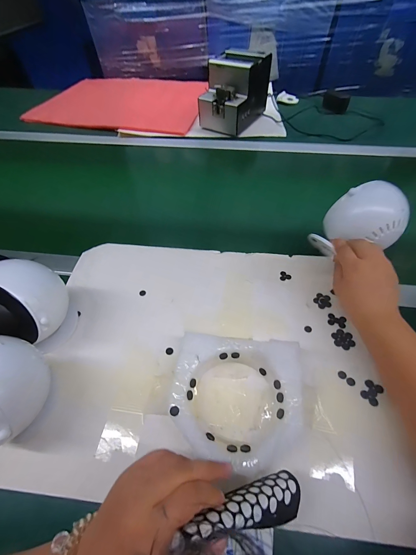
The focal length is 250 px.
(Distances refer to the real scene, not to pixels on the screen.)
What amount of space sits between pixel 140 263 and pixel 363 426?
0.388 meters

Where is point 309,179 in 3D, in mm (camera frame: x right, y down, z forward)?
(447, -430, 1111)

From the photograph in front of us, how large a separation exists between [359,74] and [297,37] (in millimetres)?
270

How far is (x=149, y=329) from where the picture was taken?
370 millimetres

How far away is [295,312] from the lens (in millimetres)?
378

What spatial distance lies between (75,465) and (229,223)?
1183mm

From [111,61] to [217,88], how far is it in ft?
1.868

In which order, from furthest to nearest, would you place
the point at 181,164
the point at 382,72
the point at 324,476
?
the point at 181,164 → the point at 382,72 → the point at 324,476

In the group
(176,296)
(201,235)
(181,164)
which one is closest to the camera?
(176,296)

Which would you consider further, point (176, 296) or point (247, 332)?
point (176, 296)

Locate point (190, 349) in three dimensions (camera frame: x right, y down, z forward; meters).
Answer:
(-0.022, 0.089, 0.311)

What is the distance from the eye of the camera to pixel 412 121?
73.6 centimetres

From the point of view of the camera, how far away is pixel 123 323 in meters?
0.377

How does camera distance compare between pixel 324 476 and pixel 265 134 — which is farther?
pixel 265 134

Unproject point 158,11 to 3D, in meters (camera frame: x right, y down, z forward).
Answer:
(-0.163, -0.876, 0.828)

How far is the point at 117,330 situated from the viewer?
370 mm

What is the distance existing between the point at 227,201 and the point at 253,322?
1.013 m

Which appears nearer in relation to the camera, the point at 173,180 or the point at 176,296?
the point at 176,296

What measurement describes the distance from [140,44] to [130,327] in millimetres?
1063

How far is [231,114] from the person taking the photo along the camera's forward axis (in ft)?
2.197

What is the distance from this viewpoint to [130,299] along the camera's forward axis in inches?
15.71

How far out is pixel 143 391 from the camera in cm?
31.8

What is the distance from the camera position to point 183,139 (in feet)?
2.388
